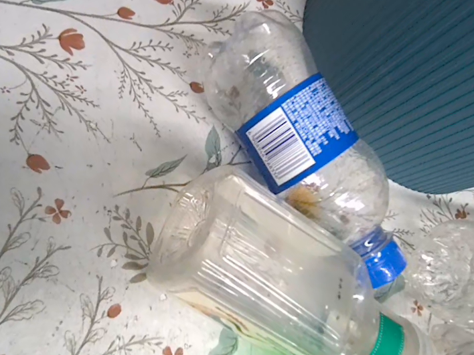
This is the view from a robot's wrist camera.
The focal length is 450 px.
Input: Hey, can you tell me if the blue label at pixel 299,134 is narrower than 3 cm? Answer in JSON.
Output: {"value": false}
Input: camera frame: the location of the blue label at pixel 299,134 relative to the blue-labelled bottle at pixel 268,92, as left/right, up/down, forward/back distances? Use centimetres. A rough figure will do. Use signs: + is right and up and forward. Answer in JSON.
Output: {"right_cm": 2, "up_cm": -2, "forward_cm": 0}
